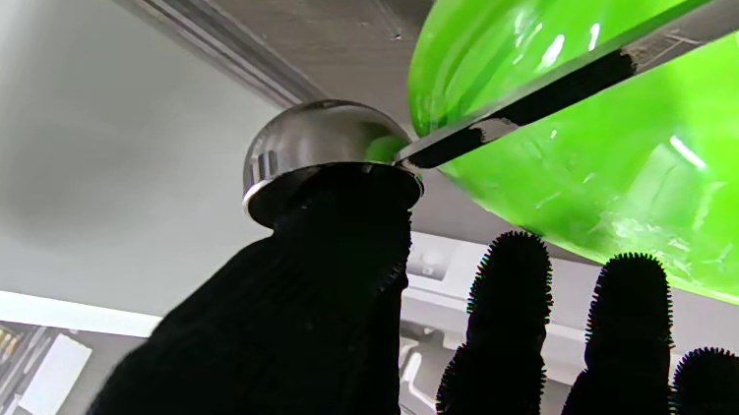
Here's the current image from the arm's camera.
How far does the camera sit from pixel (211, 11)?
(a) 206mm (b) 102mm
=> a
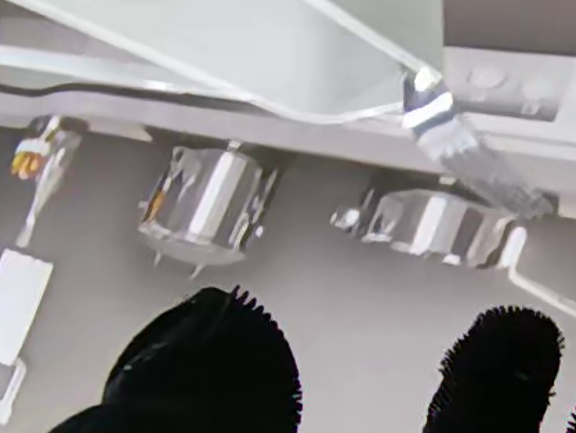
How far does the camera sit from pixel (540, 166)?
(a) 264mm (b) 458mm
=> b
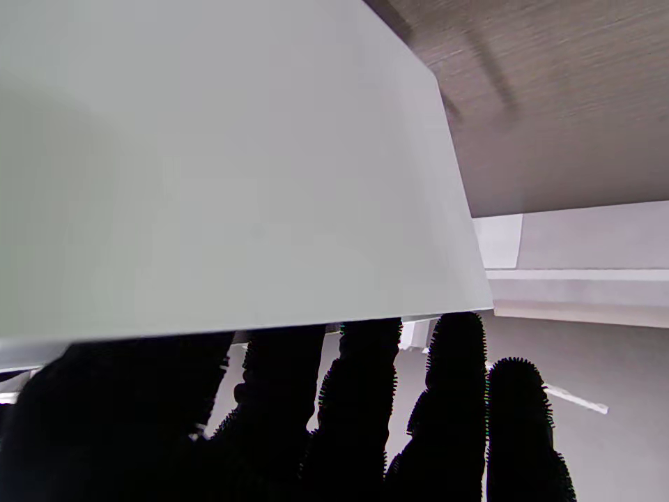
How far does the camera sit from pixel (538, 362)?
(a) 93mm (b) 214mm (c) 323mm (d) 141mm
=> c
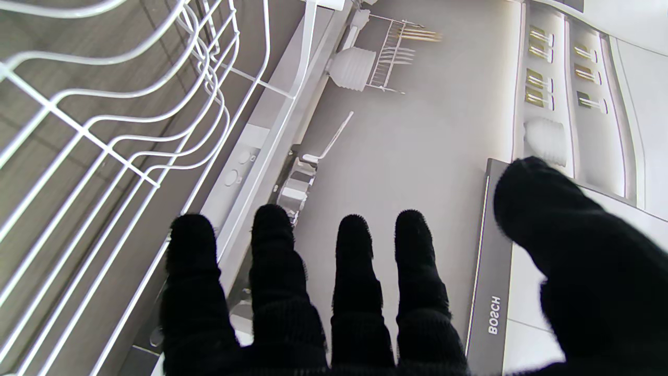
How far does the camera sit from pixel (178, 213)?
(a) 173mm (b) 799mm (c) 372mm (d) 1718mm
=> c
